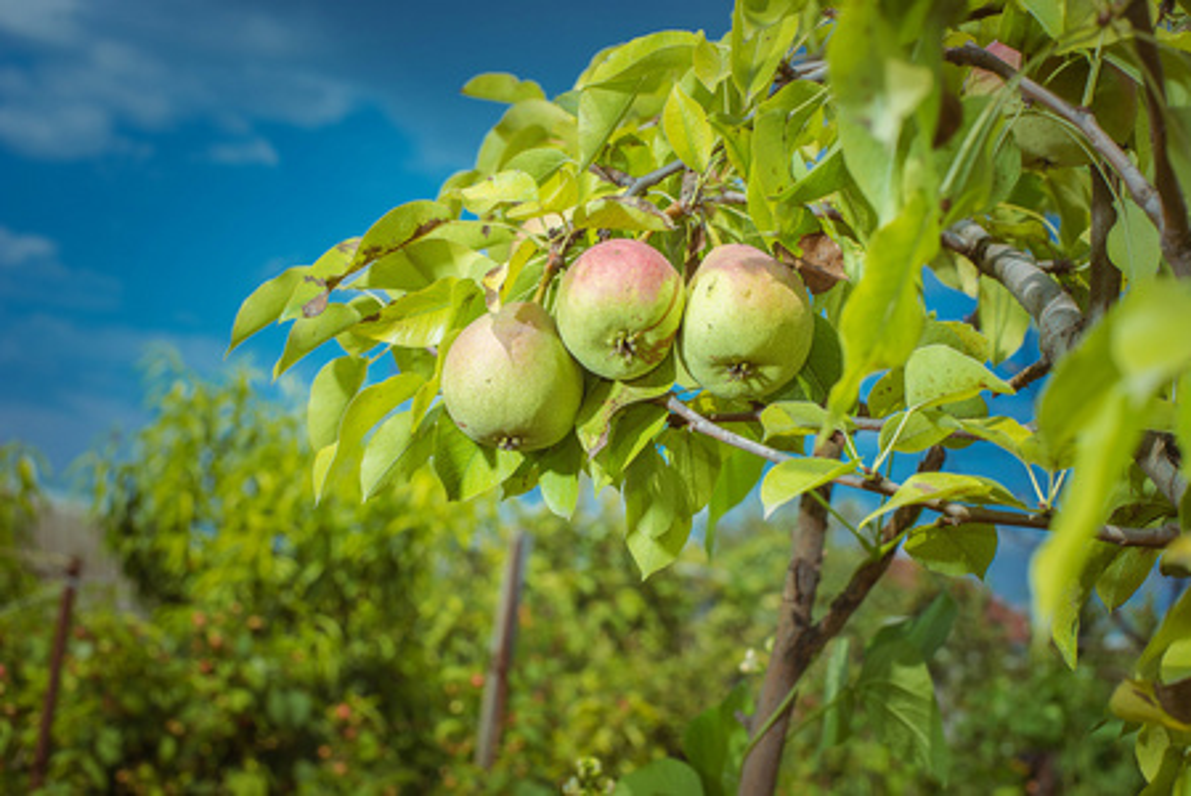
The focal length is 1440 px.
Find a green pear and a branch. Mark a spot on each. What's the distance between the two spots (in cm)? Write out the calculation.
Green pear: at (746, 325), depth ≈ 66.7 cm
Branch: at (895, 486), depth ≈ 68.0 cm
Offset across the image ≈ 10.4 cm
Depth offset = 68.0 − 66.7 = 1.3 cm
Distance = √(offset across the image² + depth offset²) = √(10.4² + 1.3²) = 10.5 cm
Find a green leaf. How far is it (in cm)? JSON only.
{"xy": [887, 301], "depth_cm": 50.0}
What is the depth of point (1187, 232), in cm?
57.5
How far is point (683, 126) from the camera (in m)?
0.714
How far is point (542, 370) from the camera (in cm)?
69.4
